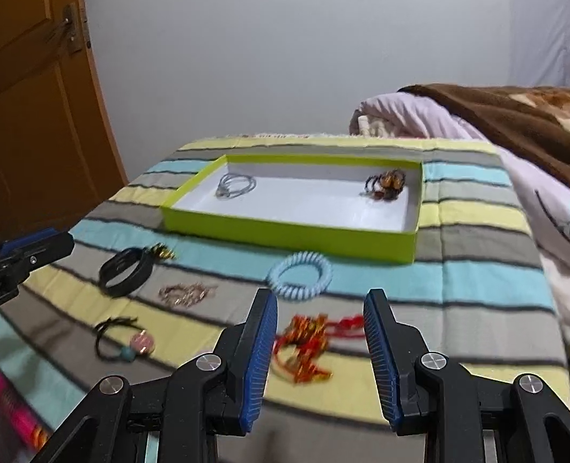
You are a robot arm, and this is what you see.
distant one of the spot at 67,100, the spot at 306,4: the spot at 306,4
green-rimmed tray position in the image: 288,235
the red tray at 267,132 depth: no red tray in view
